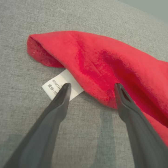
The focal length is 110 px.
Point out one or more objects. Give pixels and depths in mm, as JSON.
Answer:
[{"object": "small white label", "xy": [56, 84], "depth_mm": 106}]

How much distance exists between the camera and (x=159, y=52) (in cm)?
18.2

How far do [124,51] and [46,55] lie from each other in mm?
70

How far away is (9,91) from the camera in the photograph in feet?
0.309

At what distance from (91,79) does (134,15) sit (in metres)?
0.205

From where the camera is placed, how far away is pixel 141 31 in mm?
194

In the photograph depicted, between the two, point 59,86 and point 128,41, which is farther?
point 128,41

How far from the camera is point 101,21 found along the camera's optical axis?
17.0cm

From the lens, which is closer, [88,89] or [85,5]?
[88,89]

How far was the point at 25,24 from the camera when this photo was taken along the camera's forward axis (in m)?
0.125

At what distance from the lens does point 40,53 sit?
0.336 ft

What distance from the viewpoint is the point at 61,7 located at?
156 millimetres

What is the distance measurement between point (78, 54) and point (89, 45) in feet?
0.040

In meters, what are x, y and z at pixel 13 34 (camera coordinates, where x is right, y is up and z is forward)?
(-0.071, 0.050, 0.116)

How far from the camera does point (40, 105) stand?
97 millimetres

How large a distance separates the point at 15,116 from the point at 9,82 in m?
0.028

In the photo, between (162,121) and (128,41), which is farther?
(128,41)

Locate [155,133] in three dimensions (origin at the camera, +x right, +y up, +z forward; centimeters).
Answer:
(3.9, -2.7, 6.1)
